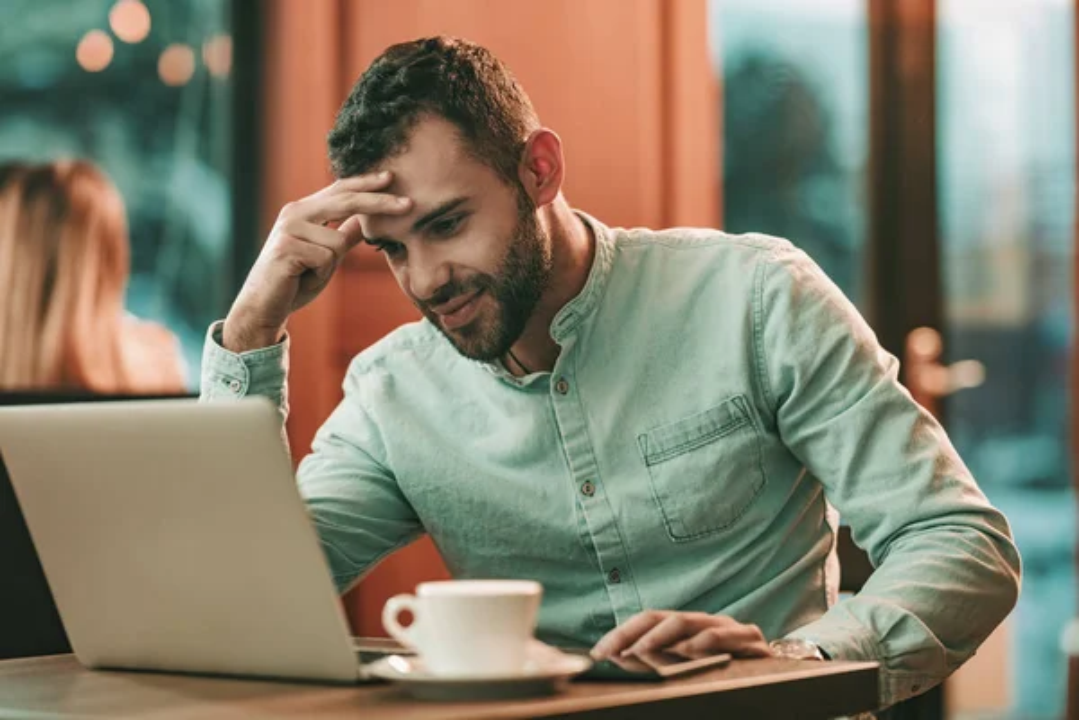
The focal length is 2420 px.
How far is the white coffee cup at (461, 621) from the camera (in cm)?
168.1
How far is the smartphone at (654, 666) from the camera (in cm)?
176.1
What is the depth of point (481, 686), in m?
1.68
